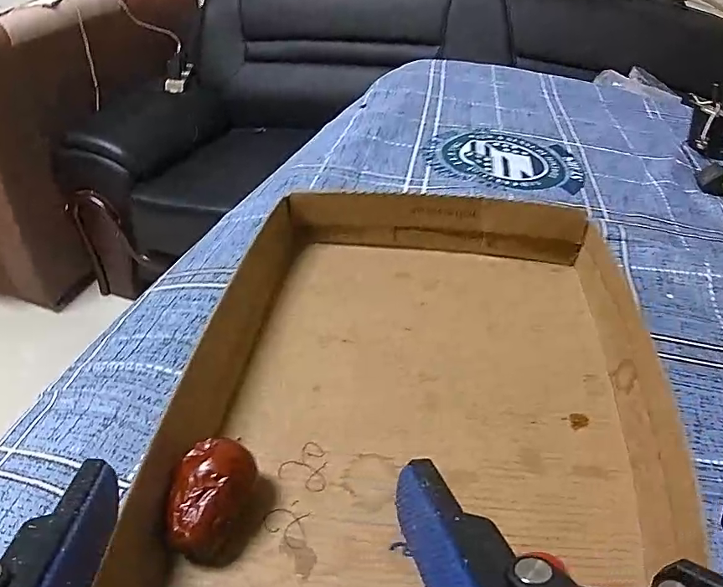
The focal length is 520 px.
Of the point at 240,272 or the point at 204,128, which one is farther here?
the point at 204,128

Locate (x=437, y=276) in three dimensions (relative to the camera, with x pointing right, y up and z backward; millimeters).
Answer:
(47, 11, -316)

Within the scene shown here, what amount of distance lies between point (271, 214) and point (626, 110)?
546 millimetres

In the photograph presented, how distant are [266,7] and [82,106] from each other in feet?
2.086

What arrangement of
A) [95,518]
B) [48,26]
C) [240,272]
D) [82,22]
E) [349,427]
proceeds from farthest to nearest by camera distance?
[82,22], [48,26], [240,272], [349,427], [95,518]

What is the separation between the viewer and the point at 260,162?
1.308 meters

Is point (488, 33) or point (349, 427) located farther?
point (488, 33)

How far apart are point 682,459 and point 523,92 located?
0.560 metres

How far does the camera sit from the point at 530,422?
22.7cm

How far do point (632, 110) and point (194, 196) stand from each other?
3.173ft

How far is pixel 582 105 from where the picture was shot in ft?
1.970

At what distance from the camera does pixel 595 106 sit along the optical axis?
1.969 ft

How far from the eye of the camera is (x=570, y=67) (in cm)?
120.0

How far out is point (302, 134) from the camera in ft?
4.736

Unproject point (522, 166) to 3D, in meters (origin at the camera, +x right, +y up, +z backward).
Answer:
(0.151, 0.117, -0.450)

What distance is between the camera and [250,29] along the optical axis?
4.730 feet

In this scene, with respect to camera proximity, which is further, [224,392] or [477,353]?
[477,353]

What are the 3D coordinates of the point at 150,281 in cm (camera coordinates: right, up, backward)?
(-61.3, 4.0, -141.6)

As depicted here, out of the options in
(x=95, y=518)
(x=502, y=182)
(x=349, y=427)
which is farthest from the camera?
(x=502, y=182)

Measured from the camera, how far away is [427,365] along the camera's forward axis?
0.256 meters

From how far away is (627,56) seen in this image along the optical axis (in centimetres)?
113.4

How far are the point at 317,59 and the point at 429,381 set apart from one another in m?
1.384

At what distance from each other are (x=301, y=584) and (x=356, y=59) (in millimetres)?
1438
